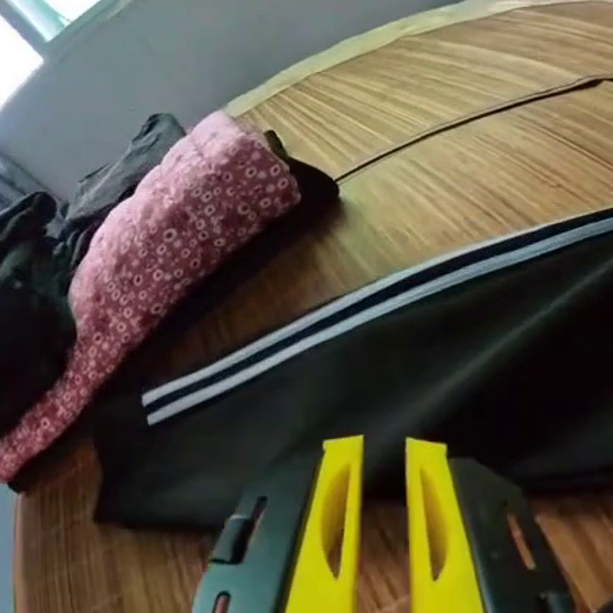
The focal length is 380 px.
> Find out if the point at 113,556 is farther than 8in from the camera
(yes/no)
yes
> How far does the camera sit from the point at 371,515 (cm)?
26.3cm
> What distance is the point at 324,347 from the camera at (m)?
0.372m
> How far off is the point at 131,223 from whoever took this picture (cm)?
50.4cm
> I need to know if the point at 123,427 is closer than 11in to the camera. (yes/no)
no
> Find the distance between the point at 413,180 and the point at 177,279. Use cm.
32.5cm
